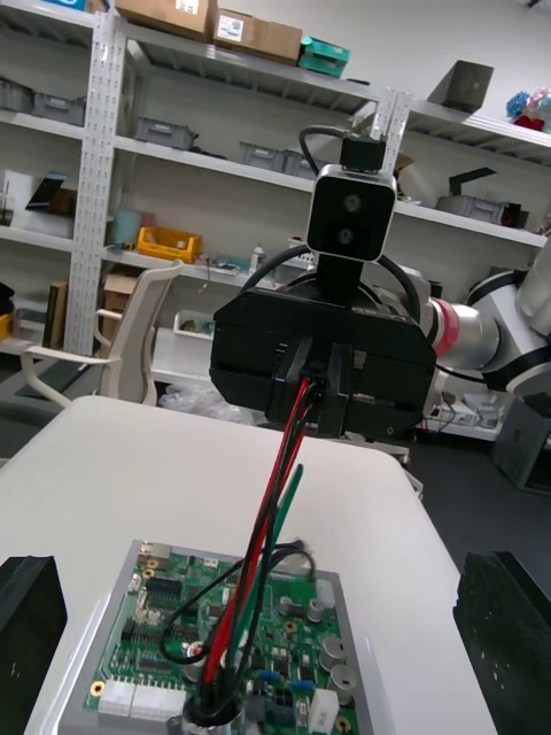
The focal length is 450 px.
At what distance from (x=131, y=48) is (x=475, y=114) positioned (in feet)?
6.13

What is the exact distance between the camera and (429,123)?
99.25 inches

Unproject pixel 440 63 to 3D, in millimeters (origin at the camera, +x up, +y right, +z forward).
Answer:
(1738, 968, 2558)

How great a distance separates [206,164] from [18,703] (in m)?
2.56

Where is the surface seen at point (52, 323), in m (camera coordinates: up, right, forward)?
(0.240, -1.237, 2.527)

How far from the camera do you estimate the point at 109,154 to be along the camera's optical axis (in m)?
2.34

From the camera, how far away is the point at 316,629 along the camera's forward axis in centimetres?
35.6

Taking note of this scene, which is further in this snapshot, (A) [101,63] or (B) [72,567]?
(A) [101,63]

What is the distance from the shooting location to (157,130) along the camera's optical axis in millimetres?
2290

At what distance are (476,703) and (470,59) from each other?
311.1 cm

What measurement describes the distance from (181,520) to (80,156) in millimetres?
2303

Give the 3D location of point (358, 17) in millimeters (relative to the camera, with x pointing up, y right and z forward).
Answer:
(1953, 487, 2493)

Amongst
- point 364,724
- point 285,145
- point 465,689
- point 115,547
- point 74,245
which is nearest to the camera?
point 364,724

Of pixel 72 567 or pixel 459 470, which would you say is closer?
pixel 72 567

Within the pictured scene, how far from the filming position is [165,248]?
8.713 feet

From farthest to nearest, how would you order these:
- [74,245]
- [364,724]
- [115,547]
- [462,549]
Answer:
[74,245]
[462,549]
[115,547]
[364,724]

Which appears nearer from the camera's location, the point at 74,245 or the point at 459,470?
the point at 74,245

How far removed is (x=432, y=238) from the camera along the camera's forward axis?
9.990 ft

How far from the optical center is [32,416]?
1.37 metres

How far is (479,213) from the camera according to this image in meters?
2.65

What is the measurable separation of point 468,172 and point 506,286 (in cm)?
268.1

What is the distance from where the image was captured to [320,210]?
23.8cm

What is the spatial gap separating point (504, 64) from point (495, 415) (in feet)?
7.10
